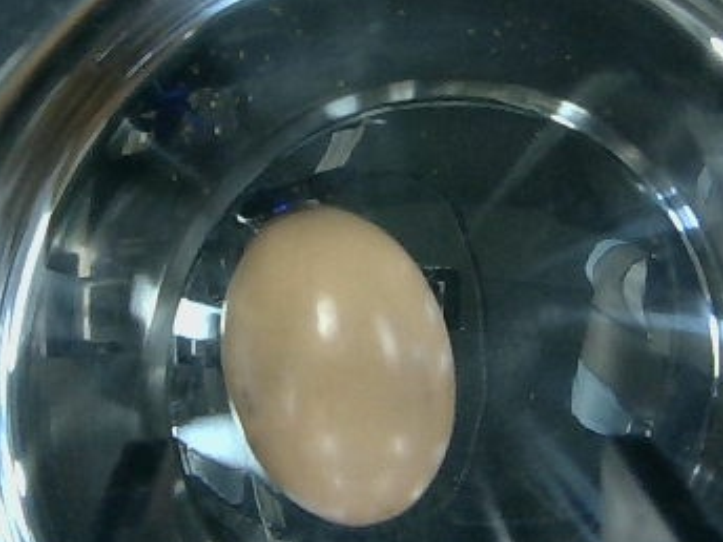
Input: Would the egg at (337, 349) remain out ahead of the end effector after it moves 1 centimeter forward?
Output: Yes
